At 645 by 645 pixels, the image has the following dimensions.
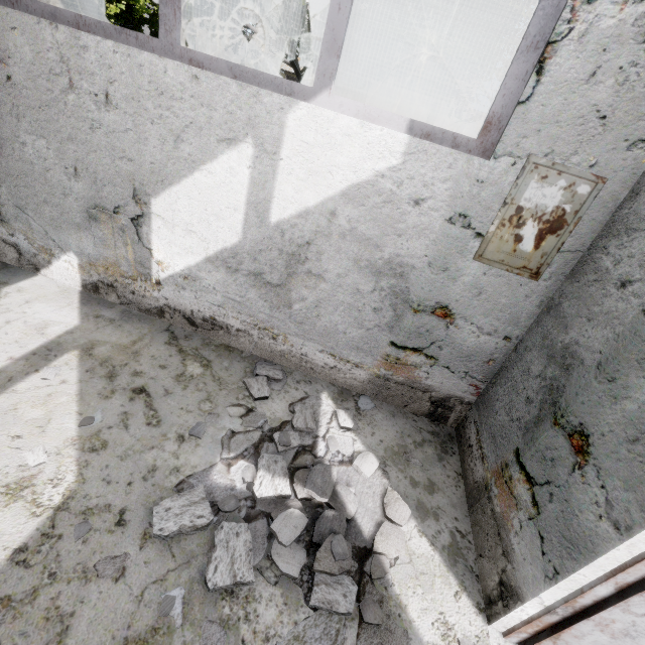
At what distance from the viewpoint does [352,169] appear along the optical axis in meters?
2.69

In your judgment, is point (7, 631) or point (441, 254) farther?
point (441, 254)

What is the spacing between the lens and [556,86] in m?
2.17

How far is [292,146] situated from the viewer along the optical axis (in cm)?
271

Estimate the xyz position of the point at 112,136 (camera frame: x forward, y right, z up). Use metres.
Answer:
(3.01, -1.96, 1.73)

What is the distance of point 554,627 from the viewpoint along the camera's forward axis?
1.97 m

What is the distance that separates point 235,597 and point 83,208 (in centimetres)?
383

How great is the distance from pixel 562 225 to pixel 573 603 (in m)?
2.49

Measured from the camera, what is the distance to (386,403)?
3785mm

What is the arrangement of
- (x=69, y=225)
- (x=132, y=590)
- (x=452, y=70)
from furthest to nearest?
(x=452, y=70) → (x=69, y=225) → (x=132, y=590)

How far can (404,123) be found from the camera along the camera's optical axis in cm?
249

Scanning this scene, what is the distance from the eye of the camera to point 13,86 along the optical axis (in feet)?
9.80

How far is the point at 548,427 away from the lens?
230 centimetres

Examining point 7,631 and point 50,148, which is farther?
point 50,148

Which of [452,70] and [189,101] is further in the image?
[452,70]

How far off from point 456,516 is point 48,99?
207 inches

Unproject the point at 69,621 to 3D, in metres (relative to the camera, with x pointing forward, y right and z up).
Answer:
(1.72, -1.36, -1.60)

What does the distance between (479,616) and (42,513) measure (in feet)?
9.87

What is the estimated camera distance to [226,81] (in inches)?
102

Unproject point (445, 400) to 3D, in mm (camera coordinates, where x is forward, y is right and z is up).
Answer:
(3584, 1372, -868)

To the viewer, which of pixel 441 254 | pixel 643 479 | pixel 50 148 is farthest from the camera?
pixel 50 148

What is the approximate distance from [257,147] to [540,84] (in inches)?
83.4

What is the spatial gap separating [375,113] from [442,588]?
11.7 feet
